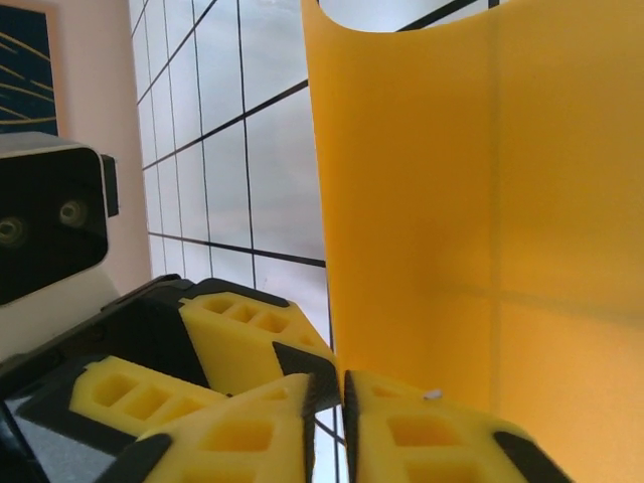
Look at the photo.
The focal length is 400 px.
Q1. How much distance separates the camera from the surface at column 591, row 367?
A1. Roughly 4.4 in from the viewpoint.

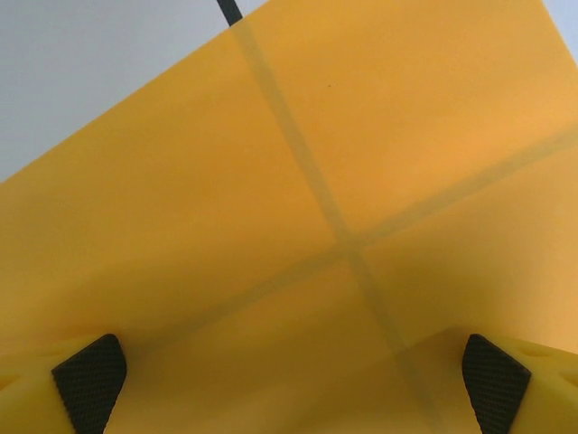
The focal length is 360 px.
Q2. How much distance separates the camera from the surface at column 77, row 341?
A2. Roughly 3.3 in from the viewpoint.

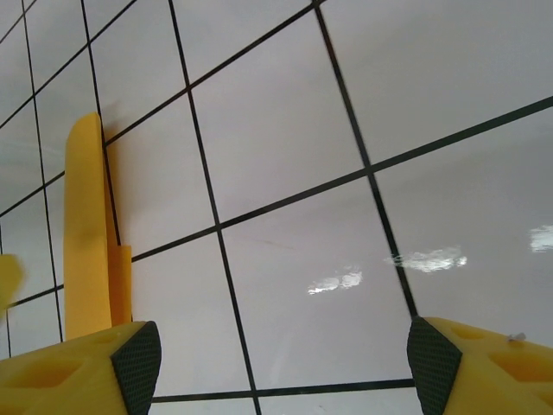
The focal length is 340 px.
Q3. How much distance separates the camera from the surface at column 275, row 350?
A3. Roughly 7.5 in from the viewpoint.

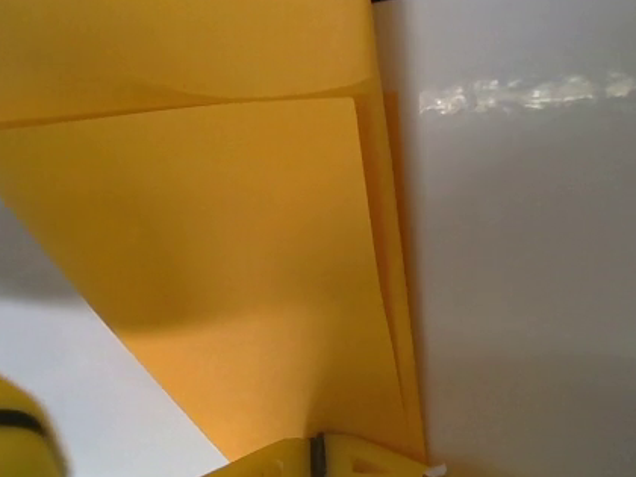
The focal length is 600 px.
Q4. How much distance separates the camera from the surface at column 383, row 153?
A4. Roughly 2.9 in from the viewpoint.

